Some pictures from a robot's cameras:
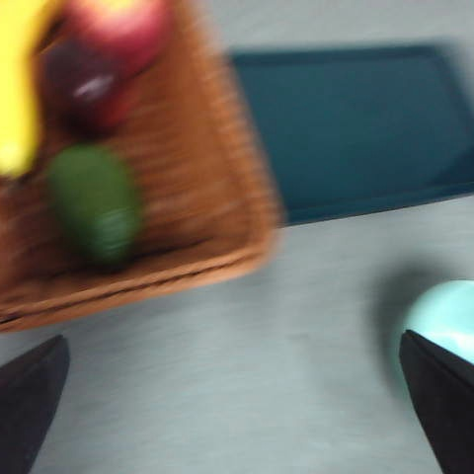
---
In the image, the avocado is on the left.
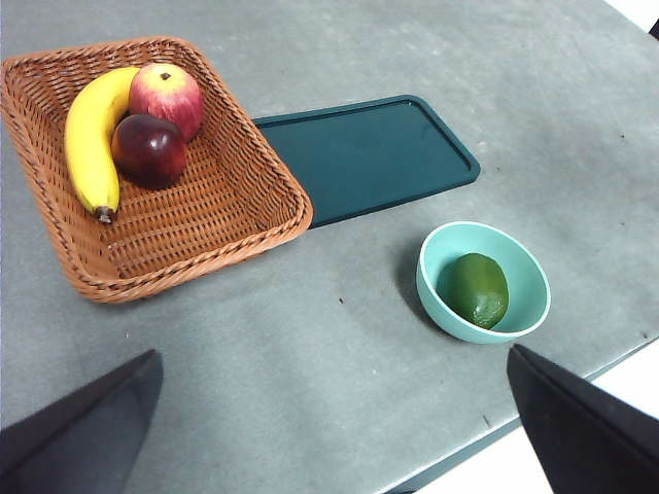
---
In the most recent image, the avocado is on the right.
